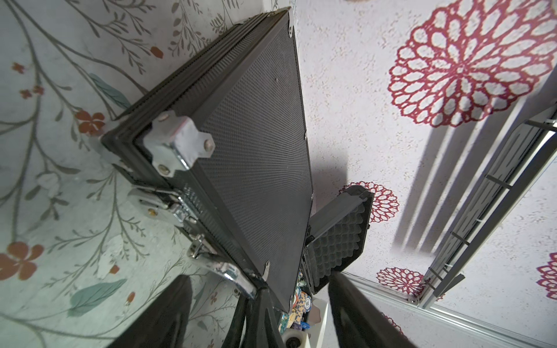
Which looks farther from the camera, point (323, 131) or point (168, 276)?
point (323, 131)

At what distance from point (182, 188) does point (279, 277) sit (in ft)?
0.568

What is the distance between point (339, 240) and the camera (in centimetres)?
48.8

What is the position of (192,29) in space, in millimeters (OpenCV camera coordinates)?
(-60, -112, 162)

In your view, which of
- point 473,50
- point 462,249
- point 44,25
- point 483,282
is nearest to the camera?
point 44,25

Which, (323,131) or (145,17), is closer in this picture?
(145,17)

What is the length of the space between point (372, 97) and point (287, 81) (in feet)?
0.933

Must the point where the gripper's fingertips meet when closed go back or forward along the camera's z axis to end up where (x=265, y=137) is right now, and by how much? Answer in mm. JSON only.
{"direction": "forward", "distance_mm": 75}

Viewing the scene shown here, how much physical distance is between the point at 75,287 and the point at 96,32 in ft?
0.454

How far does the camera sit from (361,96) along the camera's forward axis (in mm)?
419

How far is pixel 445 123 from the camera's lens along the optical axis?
15.04 inches

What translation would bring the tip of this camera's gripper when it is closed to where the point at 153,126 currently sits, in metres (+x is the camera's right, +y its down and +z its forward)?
(-0.045, -0.068, -0.018)

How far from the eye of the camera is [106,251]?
126 millimetres

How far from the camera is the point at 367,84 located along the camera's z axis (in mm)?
400

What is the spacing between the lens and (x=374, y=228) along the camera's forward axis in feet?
2.140

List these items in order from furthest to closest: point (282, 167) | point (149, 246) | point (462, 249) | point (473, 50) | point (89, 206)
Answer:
point (462, 249)
point (473, 50)
point (282, 167)
point (149, 246)
point (89, 206)

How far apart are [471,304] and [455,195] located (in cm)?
50.9

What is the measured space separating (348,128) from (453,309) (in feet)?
2.679

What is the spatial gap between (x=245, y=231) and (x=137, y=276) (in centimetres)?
8.8

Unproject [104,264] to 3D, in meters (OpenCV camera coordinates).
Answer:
(-0.104, 0.056, 0.127)

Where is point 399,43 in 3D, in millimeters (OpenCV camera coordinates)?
(235, -211, 340)

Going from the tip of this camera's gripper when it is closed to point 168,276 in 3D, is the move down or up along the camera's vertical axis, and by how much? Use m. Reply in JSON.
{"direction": "down", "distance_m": 0.035}

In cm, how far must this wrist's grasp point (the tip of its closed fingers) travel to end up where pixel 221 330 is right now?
21.4

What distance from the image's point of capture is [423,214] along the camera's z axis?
53.1 centimetres

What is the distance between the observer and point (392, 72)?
14.52 inches

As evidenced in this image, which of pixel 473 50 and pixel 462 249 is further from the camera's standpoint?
pixel 462 249

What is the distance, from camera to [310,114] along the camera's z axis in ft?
1.622
